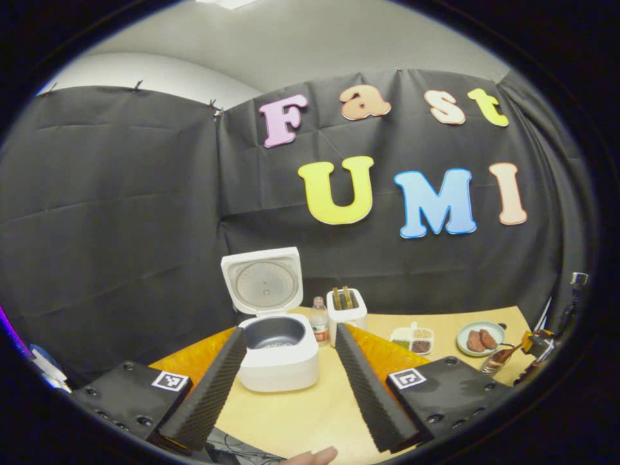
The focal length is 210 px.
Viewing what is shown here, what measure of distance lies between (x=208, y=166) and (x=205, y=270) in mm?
790

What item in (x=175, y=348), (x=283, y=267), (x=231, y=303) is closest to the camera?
(x=283, y=267)

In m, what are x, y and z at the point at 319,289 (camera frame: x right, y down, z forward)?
(0.056, 0.359, 1.102)

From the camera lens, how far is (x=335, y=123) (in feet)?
3.159

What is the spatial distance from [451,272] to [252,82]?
3.455 meters

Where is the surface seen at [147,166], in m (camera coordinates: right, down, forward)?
(-0.845, -0.404, 0.784)

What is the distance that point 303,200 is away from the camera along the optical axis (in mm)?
1080

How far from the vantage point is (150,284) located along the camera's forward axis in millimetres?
757

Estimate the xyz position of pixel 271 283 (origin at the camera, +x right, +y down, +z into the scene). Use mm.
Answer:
(-137, 209, 715)

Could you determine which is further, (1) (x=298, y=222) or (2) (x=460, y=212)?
(1) (x=298, y=222)

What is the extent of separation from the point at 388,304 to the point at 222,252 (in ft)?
3.486

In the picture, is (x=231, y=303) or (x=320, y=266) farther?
(x=231, y=303)

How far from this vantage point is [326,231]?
1.048 meters

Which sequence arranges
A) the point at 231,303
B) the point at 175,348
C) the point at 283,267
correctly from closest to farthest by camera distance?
the point at 283,267, the point at 175,348, the point at 231,303

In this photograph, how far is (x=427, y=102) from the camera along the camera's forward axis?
73.7cm

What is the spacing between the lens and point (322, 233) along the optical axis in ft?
3.472

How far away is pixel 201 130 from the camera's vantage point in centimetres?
115.6

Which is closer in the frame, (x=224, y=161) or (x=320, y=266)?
(x=320, y=266)

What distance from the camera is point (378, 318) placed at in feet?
2.901

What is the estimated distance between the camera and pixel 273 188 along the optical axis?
1149 millimetres

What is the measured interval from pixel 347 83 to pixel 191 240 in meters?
1.391

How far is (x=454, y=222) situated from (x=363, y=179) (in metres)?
0.506

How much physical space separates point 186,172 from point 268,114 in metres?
0.669
